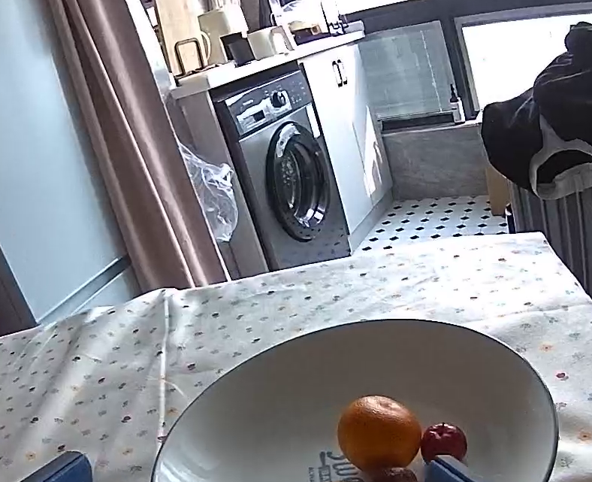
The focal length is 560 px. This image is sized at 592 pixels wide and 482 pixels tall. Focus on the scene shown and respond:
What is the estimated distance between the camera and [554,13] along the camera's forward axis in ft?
7.539

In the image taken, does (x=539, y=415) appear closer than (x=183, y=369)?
Yes

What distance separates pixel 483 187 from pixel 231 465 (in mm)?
2561

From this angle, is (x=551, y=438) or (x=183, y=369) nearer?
(x=551, y=438)

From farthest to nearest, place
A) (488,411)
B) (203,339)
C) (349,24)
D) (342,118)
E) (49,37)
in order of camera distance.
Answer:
(349,24) > (342,118) > (49,37) > (203,339) > (488,411)

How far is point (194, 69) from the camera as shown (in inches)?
69.87

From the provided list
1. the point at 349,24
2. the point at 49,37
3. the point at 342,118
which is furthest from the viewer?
the point at 349,24

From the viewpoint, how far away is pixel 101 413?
1.318ft

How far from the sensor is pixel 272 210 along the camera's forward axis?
1865 millimetres

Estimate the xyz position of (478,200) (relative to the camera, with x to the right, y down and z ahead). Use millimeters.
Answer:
(885, -214, 2627)

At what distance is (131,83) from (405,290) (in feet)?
3.470

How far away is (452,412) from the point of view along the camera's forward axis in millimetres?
294

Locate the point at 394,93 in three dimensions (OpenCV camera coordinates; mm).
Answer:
(514, -778, 2846)

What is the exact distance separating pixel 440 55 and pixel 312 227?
1261mm

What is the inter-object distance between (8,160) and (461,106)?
217.0 cm

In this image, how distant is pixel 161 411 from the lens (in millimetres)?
389

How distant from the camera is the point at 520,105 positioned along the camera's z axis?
115.1 cm

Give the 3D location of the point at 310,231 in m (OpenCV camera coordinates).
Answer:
(0.054, -0.037, 2.066)

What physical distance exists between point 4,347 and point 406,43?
255.7 centimetres

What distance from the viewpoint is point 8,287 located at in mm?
1044

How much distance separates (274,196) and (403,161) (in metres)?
1.161

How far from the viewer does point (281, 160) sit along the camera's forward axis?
1935mm

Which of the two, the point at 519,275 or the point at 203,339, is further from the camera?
the point at 203,339
